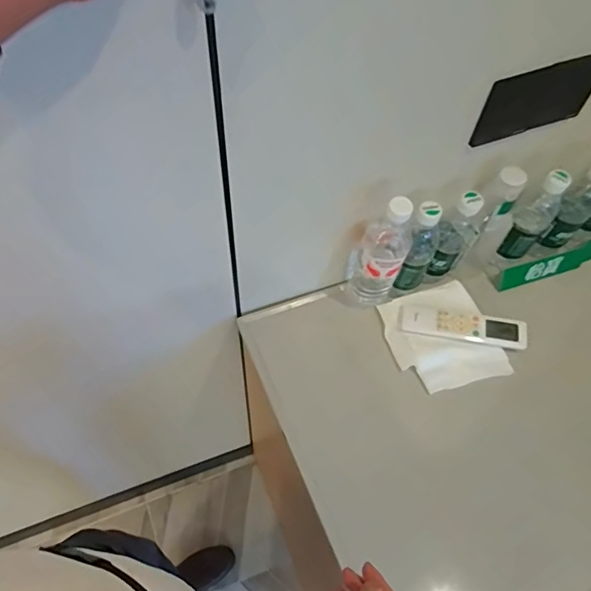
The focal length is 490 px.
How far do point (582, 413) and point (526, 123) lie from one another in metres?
0.511

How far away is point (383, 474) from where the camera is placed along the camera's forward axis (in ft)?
3.140

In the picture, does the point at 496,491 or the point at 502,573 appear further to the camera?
the point at 496,491

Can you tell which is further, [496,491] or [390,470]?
[390,470]

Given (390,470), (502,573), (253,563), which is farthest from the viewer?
(253,563)

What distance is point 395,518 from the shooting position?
905 mm

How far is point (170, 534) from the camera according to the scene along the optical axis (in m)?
1.241

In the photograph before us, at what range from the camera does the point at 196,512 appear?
1279 mm

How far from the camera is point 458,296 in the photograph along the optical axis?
0.803 meters

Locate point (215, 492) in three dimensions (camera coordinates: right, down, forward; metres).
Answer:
(-0.227, 0.564, 1.306)

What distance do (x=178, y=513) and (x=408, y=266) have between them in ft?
3.158

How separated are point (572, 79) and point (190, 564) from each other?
1281 millimetres

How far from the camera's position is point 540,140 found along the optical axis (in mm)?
749

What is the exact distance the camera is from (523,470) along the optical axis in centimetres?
86.0

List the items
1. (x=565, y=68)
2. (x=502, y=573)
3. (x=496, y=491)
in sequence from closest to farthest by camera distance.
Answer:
(x=565, y=68) < (x=502, y=573) < (x=496, y=491)

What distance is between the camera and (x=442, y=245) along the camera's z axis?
78.4 centimetres

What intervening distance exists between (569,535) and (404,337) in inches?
15.95

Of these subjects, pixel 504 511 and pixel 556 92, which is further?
pixel 504 511

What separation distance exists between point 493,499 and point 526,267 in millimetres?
407

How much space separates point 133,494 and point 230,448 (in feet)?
0.972

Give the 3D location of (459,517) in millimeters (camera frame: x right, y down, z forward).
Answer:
(294, 404, 856)

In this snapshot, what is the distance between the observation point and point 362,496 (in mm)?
950

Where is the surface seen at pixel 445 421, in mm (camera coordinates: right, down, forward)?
(293, 256, 961)
